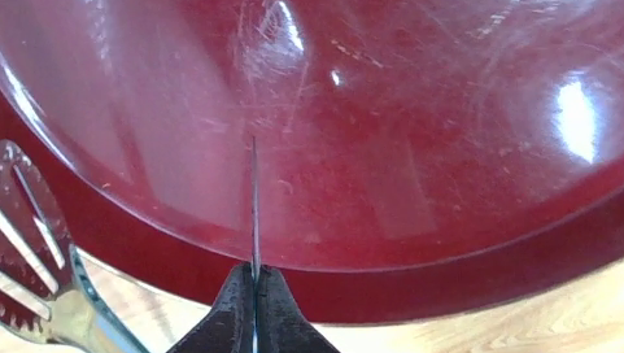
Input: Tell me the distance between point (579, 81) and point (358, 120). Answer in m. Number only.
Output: 0.078
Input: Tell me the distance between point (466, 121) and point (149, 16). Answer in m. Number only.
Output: 0.117
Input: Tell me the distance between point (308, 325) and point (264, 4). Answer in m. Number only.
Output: 0.111
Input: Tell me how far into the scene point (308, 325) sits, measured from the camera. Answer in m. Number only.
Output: 0.100
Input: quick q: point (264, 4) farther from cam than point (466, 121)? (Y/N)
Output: N
